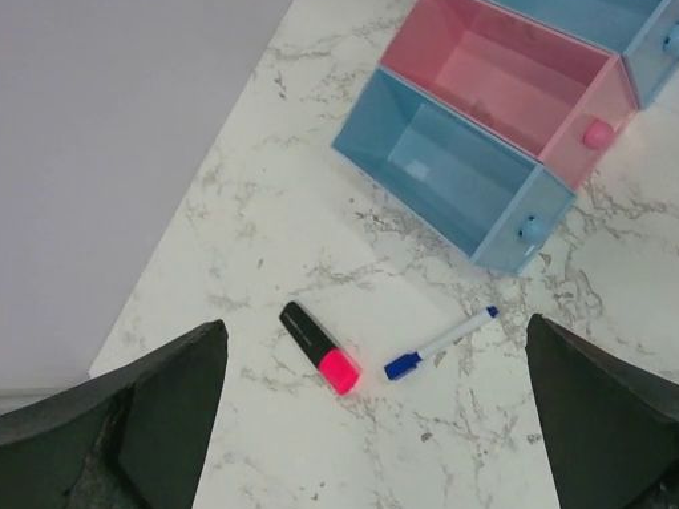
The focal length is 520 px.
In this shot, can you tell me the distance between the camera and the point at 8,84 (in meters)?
0.488

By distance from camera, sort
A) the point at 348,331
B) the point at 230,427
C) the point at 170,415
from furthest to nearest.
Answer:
1. the point at 230,427
2. the point at 348,331
3. the point at 170,415

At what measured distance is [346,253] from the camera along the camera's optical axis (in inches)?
19.11

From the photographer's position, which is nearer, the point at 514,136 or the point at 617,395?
the point at 617,395

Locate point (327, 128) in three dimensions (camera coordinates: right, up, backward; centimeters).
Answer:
(-1.1, 12.7, -53.1)

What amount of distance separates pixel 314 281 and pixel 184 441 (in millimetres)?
384

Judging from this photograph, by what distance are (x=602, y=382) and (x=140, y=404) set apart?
0.282 feet

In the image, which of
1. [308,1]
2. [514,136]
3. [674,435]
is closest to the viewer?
[674,435]

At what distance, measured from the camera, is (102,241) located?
0.627 m

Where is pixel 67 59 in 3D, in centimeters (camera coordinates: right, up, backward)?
(-25.2, 18.1, -50.5)

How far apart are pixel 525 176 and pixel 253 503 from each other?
1.273 feet

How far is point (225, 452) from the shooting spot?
0.534 metres

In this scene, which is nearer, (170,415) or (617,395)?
(617,395)

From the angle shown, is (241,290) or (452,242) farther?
(241,290)

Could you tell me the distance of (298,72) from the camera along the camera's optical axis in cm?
57.3

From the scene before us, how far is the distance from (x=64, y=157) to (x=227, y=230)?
6.95 inches

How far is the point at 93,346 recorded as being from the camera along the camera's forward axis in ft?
2.295

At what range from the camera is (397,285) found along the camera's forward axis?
444mm

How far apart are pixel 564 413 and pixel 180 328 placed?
0.554 metres

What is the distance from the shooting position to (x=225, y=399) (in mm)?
547

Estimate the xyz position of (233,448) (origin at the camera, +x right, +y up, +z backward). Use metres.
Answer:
(-0.106, -0.195, -0.527)

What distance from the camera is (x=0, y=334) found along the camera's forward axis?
613mm

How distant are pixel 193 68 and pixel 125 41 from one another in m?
0.074
